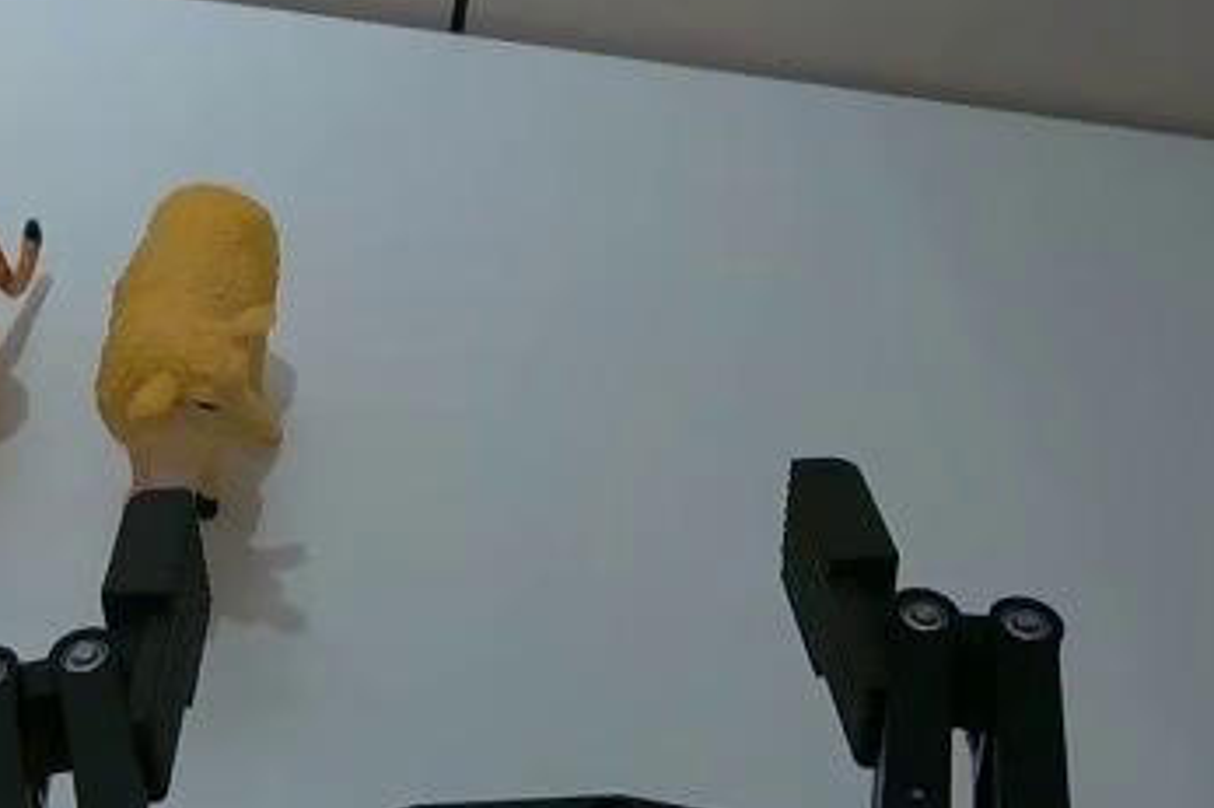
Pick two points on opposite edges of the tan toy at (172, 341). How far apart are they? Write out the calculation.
Real size ≈ 2.7 cm
Endpoints: (106, 341), (267, 341)
Size in pixels = 267 − 106 = 161 px
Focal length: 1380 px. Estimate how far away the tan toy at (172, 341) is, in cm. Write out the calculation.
Distance from the camera = focal length × real size ÷ size in pixels = 1380 × 2.7 ÷ 161 = 23.1 cm
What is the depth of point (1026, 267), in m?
0.40
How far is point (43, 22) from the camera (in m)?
0.43
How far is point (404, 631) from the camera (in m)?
0.26
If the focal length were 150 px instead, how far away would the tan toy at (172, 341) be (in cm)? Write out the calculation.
Distance from the camera = focal length × real size ÷ size in pixels = 150 × 2.7 ÷ 161 = 2.5 cm
